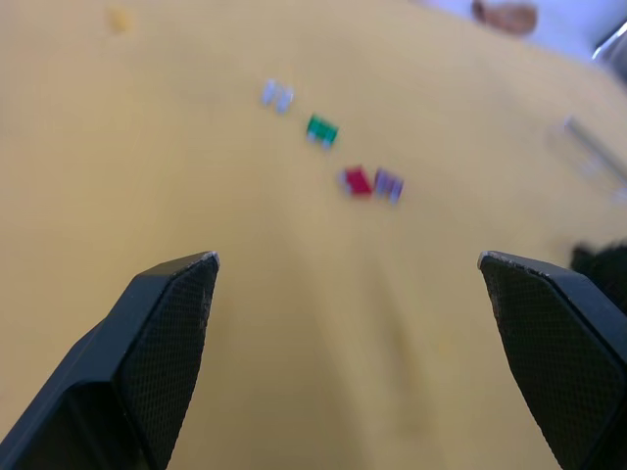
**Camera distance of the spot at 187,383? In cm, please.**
About 8.0 cm

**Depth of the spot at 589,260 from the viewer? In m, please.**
About 0.257 m

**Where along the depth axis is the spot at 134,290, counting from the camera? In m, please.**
About 0.071 m

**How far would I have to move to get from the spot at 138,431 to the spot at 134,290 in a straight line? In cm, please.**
About 2.4 cm

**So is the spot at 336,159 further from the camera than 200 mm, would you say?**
Yes

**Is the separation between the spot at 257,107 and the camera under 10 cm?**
No

